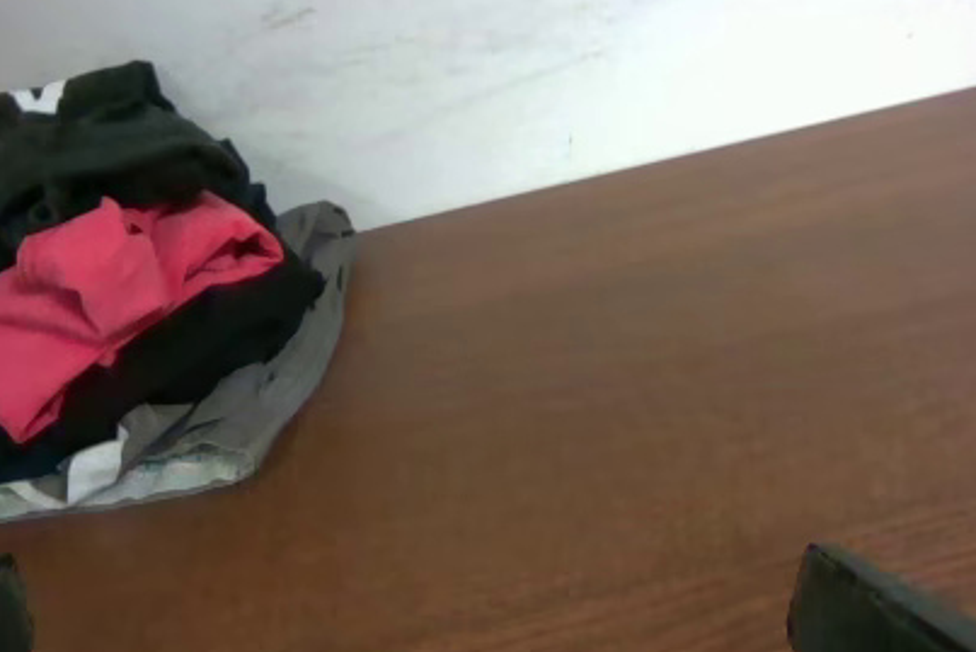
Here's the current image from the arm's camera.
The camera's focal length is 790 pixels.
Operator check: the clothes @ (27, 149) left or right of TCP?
left
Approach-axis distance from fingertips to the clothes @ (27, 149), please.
307 mm
